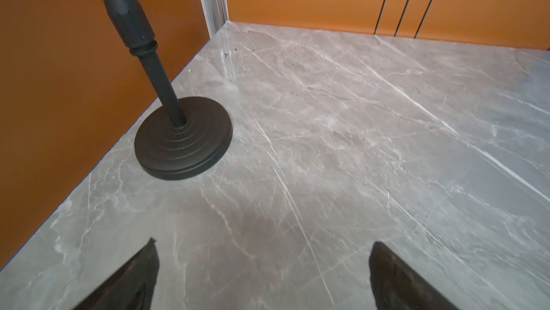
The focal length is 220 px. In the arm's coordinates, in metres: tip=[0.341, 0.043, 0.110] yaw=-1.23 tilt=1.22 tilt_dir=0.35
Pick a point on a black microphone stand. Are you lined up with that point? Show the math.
Black microphone stand: at (184, 138)
Where the gripper would land if lowered straight down: (271, 293)
Offset right in the image ≈ -0.094 m
Offset up in the image ≈ 0.132 m
Image right, in the arm's axes = (cos(yaw), sin(yaw)) = (cos(-1.23), sin(-1.23)) = (0.334, -0.942)
Image up, in the arm's axes = (-sin(yaw), cos(yaw)) = (0.942, 0.334)
Move = offset right * image right + offset up * image up = -0.094 * (0.334, -0.942) + 0.132 * (0.942, 0.334) = (0.093, 0.133) m
Goal = tip + move = (0.341, 0.043) + (0.093, 0.133) = (0.434, 0.176) m
Length of the move = sqrt(0.093^2 + 0.133^2) = 0.162 m
Lined up (within 0.02 m)? 0.162 >= 0.02, so no
